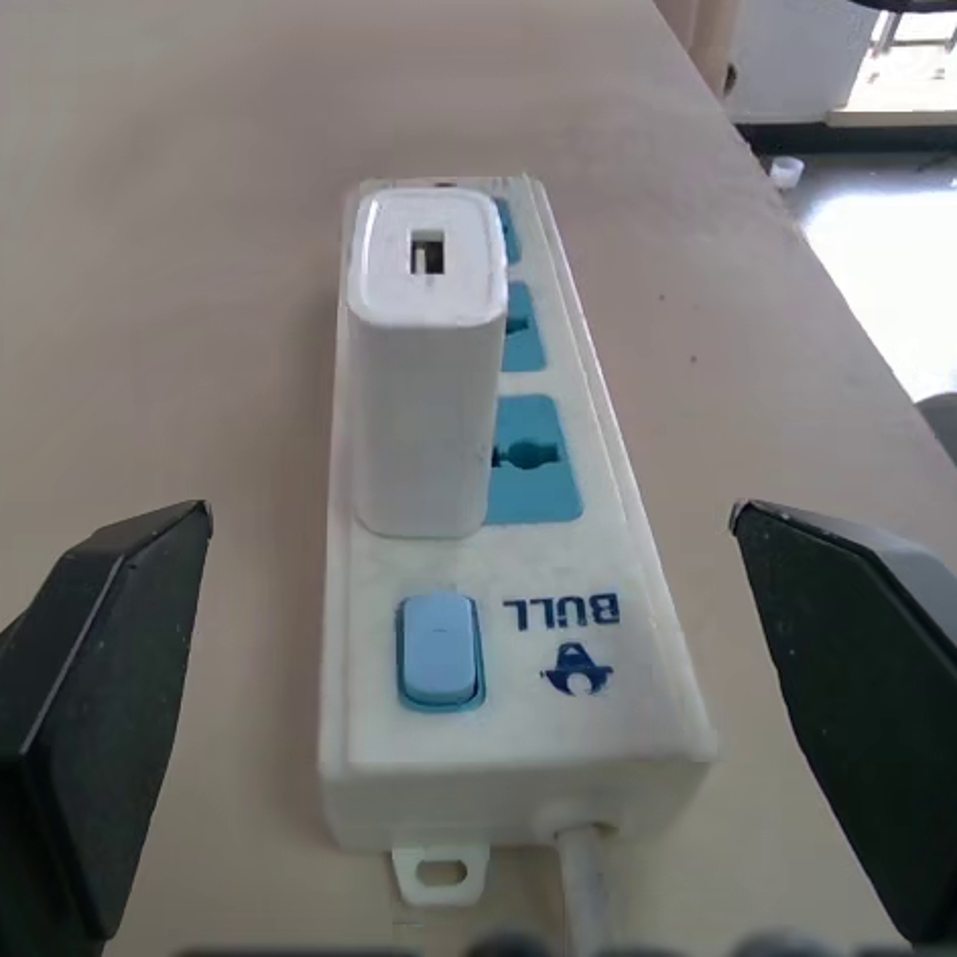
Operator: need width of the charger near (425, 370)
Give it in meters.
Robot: roughly 0.021 m
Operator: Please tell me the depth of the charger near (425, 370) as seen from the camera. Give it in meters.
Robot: roughly 0.111 m
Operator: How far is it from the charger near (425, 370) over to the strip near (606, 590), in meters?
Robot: roughly 0.047 m
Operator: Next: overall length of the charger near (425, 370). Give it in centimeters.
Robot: roughly 5.6 cm
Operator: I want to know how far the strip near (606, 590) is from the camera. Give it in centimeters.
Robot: roughly 12.7 cm
